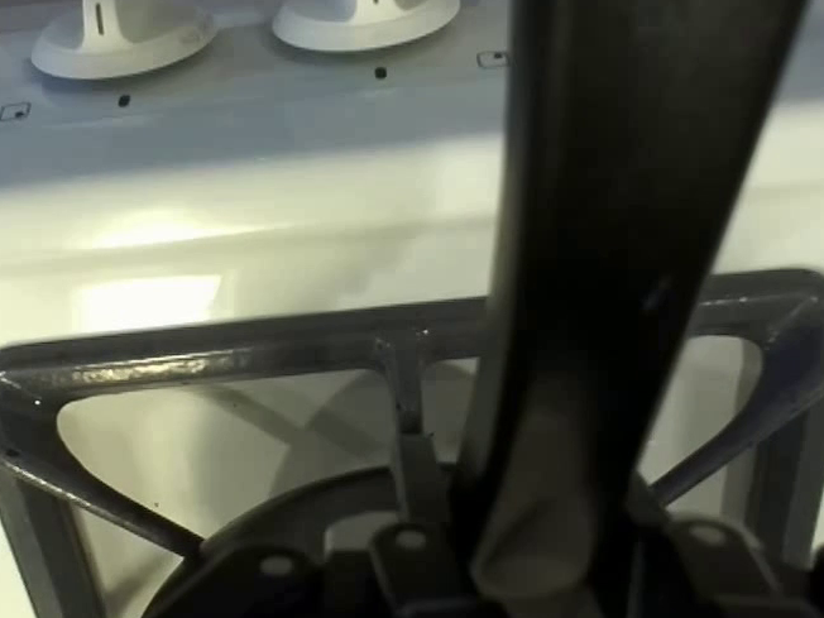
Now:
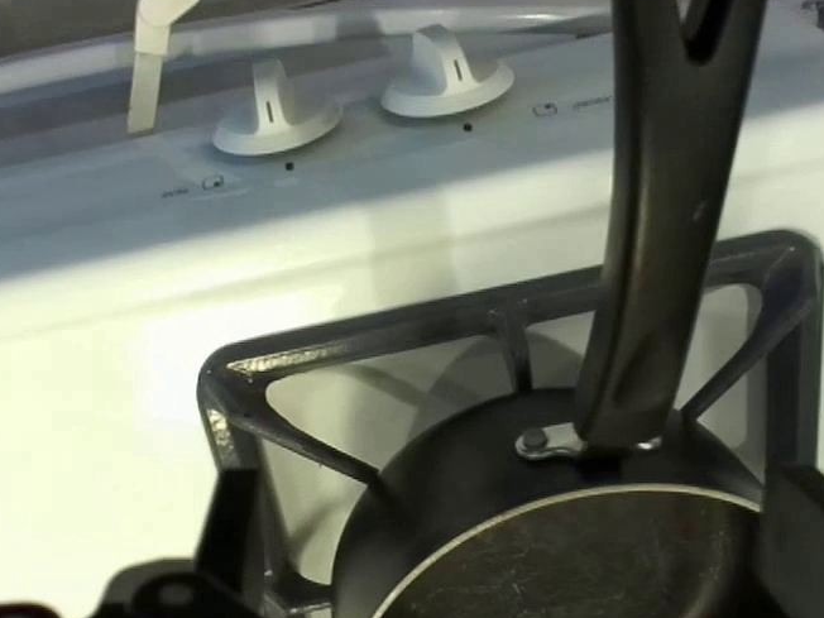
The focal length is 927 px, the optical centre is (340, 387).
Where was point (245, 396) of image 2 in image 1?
[23, 422]
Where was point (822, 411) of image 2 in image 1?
[822, 516]
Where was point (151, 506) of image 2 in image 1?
out of view
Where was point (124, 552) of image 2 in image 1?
out of view
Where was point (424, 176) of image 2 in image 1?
[302, 137]
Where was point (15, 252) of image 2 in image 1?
out of view
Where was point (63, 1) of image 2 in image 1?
out of view
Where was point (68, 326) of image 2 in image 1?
out of view
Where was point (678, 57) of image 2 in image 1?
out of view
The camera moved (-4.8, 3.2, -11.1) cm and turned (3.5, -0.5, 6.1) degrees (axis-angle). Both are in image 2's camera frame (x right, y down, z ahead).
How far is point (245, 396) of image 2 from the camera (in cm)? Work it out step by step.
In image 1: (23, 422)
Lens distortion: small
Without the rotation = (23, 422) rotated by (-3.5, 0.5, -6.1) degrees = (39, 512)
Shift in x = 39 - 245 = -206 px
Pixels from centre = 39 - 340 = -301 px
Depth = (focal length × move right - pixels from centre × move ahead) / shift = (927 × (-4.8) - (-301) × (-11.1)) / (-206) = (-4449.6 - 3341.1) / (-206) = -7790.7 / (-206) = 37.8 cm
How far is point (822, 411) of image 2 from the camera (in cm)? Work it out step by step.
In image 1: (822, 516)
Lens distortion: small
Without the rotation = (822, 516) rotated by (-3.5, 0.5, -6.1) degrees = (851, 522)
Shift in y = 522 - 411 = 111 px
Pixels from centre = 522 - 387 = 135 px
Depth = (focal length × move down - pixels from centre × move ahead) / shift = (927 × 3.2 - 135 × (-11.1)) / 111 = (2966.4 - (-1498.5)) / 111 = 4464.9 / 111 = 40.2 cm
